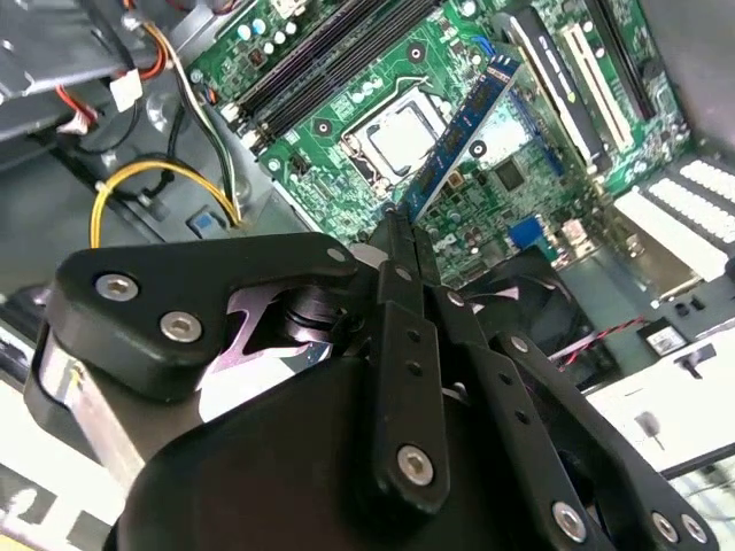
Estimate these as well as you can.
dist the spot at (327, 482) to the spot at (590, 101), in meters? Answer in a sentence. The actual distance between the spot at (327, 482) and the spot at (590, 101) is close to 0.30 meters.
What's the range from the camera to the spot at (590, 101), in meters? Answer in a sentence. Relative to the camera, the spot at (590, 101) sits at a depth of 0.29 meters.
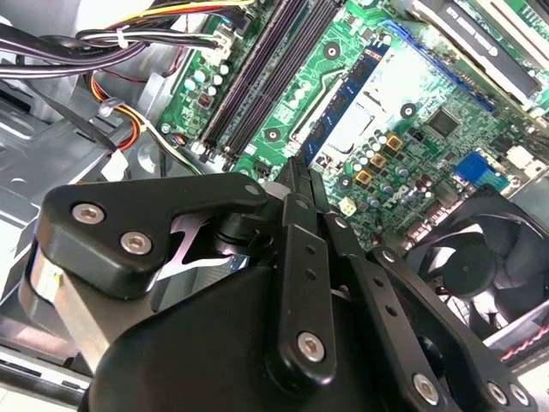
dist the spot at (214, 160) to the spot at (208, 191), in meters? Answer in a sentence. The actual distance between the spot at (214, 160) and the spot at (208, 191) is close to 0.17 meters.
What's the range from the camera to the spot at (297, 189), in meters? Answer in a sentence. Relative to the camera, the spot at (297, 189) sits at a depth of 0.14 meters.
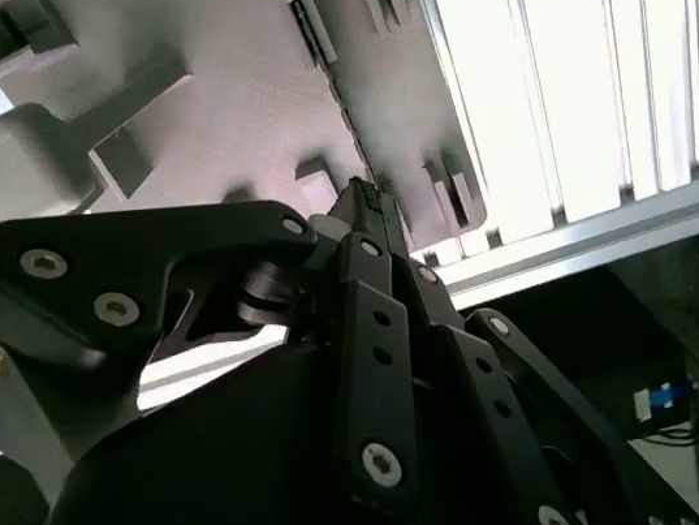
dist the spot at (628, 211) to the spot at (251, 326), in meters? Answer in a sentence. The actual distance between the spot at (628, 211) and the spot at (251, 326) is close to 0.27 meters.
What's the range from the camera to the spot at (628, 211), in meters? Answer in a sentence. Relative to the camera, the spot at (628, 211) sits at a depth of 0.31 meters.
